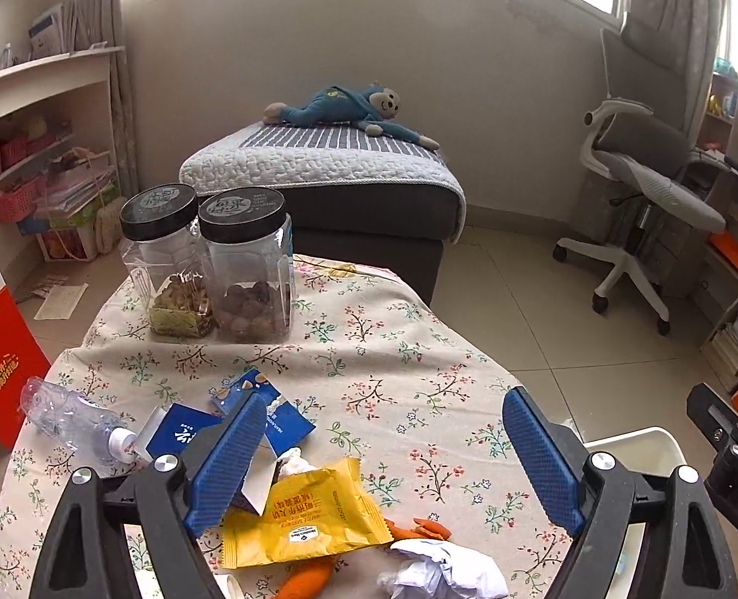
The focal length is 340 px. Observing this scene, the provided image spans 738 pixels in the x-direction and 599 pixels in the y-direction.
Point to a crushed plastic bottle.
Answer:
(74, 424)

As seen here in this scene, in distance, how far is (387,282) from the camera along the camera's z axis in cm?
47.3

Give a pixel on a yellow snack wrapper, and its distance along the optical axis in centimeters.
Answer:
(305, 522), 21.1 centimeters

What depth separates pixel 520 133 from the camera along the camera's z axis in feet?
3.510

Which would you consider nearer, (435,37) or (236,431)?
(236,431)

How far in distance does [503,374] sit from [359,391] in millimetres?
177

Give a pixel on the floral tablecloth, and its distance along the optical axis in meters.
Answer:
(392,348), 0.375 meters

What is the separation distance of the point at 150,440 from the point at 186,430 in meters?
0.040

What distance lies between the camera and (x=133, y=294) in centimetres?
41.4

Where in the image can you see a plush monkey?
(348, 108)

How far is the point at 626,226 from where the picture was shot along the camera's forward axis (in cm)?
107.6

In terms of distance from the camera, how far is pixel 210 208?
0.307 m

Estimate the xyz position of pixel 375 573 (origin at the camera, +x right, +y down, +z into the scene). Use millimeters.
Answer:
(2, 213, 198)

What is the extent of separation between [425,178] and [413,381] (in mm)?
369

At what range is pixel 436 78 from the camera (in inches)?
37.58

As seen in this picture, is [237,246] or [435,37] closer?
[237,246]

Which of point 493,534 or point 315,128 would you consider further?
point 315,128

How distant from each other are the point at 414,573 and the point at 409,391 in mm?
205

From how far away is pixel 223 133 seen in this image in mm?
1041

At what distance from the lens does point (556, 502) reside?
2.55 inches

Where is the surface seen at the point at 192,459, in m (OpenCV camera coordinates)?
(-0.048, 0.042, 0.073)
